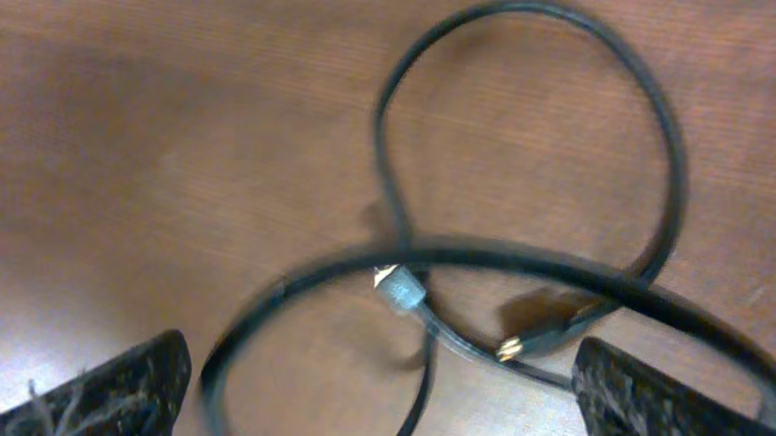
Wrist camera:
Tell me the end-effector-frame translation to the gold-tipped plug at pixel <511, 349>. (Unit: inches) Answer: right 2.3 inches; down 2.3 inches; forward 2.6 inches
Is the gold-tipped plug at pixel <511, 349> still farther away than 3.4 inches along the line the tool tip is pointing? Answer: no
